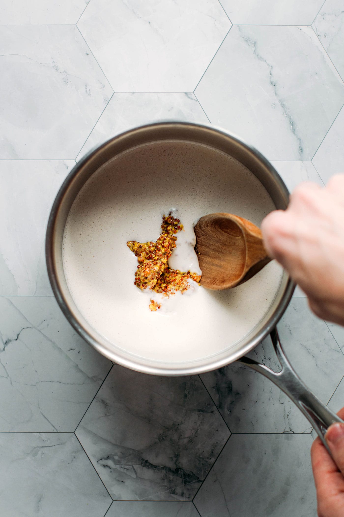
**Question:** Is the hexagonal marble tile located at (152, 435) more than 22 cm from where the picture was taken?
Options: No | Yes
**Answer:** Yes

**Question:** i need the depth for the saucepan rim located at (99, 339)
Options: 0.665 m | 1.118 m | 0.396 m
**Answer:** 0.396 m

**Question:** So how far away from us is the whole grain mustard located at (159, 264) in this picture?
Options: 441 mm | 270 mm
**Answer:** 441 mm

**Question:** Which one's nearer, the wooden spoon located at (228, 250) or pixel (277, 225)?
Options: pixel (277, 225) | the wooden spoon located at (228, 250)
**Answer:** pixel (277, 225)

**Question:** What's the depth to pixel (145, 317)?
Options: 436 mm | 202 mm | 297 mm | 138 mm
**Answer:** 436 mm

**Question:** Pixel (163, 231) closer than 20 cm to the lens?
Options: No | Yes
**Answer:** No

